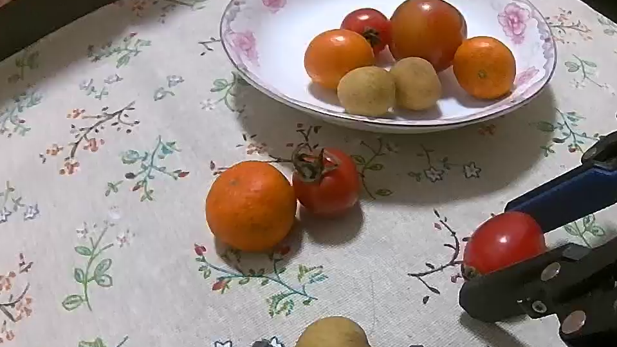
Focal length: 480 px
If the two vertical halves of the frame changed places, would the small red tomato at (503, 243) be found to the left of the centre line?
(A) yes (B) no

(A)

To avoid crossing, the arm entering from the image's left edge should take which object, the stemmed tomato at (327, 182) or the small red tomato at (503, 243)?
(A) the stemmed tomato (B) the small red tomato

(A)

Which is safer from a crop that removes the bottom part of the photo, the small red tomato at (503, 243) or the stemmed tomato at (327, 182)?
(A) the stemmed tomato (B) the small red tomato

(A)

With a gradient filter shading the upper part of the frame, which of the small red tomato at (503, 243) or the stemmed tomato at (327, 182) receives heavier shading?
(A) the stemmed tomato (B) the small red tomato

(A)

